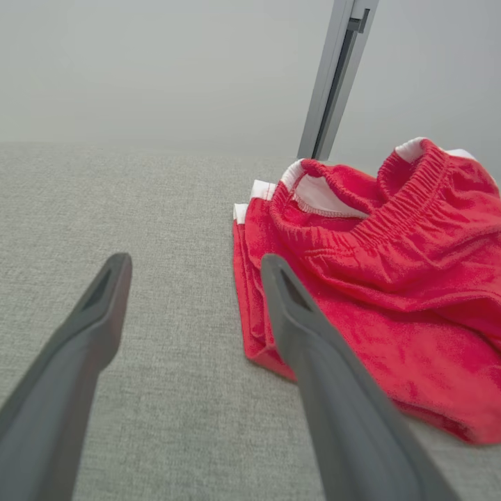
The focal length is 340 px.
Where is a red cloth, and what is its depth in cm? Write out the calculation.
Location: (411, 270)
Edge pixels: (308, 160), (469, 442)
Size in pixels = sqrt((469 - 308)^2 + (442 - 160)^2) = 325 px
True size ≈ 17.7 cm
Distance from the camera = focal length * true size / size in pixels = 340 * 17.7 / 325 = 18.5 cm
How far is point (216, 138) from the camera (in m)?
0.682
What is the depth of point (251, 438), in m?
0.148
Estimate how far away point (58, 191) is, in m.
0.307
